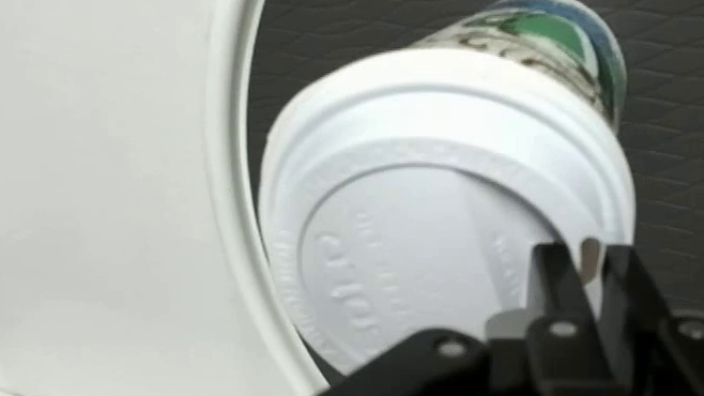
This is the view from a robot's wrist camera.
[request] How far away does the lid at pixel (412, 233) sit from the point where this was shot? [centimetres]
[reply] 16.9 centimetres
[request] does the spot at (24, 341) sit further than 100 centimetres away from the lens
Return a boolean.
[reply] false
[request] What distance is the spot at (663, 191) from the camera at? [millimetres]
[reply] 277 millimetres
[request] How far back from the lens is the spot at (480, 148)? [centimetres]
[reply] 15.6 centimetres
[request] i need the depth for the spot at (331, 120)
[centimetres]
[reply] 17.0 centimetres
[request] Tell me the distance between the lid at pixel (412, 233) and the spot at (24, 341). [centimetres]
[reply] 43.1 centimetres
